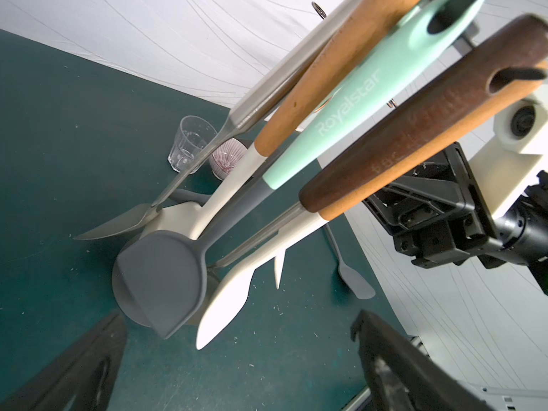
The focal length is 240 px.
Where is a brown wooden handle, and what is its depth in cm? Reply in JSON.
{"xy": [406, 138], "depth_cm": 10.5}
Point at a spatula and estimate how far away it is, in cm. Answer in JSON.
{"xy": [270, 90], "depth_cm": 14.1}
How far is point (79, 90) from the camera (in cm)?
45.5
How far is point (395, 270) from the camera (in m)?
0.741
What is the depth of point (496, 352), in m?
0.571
